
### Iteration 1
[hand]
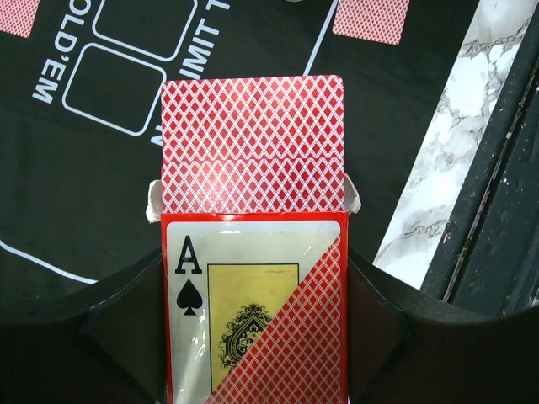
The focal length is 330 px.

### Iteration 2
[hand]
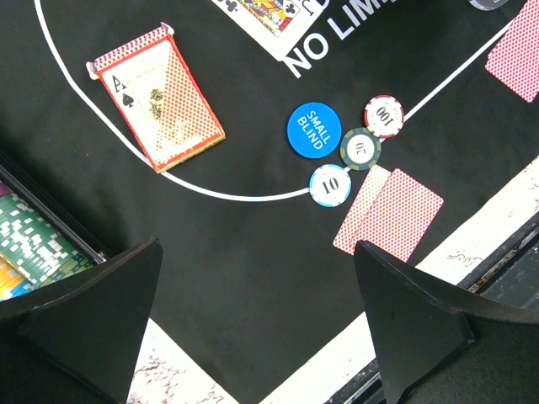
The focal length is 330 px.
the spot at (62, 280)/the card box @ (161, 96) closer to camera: The spot at (62, 280).
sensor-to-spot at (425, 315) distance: 8 cm.
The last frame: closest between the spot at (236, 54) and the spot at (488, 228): The spot at (236, 54).
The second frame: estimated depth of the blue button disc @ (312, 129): 30 cm.
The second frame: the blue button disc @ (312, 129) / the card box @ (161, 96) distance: 13 cm.
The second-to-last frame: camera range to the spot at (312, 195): 11 cm.
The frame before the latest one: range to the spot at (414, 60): 30 cm.
